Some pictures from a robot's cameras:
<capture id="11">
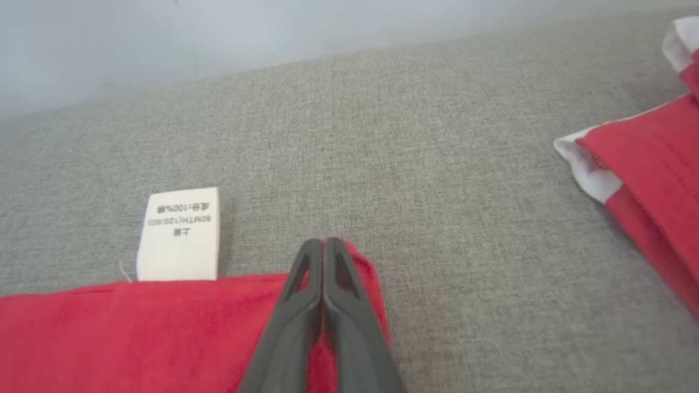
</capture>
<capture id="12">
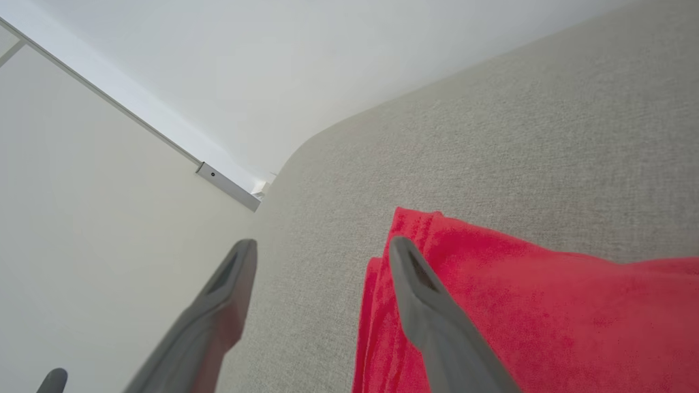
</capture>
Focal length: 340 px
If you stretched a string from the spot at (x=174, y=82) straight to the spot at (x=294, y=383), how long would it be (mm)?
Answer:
809 millimetres
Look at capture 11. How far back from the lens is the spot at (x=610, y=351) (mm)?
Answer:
88 millimetres
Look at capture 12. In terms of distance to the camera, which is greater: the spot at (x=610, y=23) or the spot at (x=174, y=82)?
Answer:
the spot at (x=174, y=82)
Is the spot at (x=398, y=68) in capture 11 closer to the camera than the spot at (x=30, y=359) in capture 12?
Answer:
yep
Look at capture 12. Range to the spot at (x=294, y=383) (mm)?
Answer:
260 millimetres
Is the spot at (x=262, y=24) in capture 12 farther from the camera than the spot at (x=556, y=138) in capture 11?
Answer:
yep
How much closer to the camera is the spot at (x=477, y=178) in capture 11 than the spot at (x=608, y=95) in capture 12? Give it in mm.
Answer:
75 millimetres
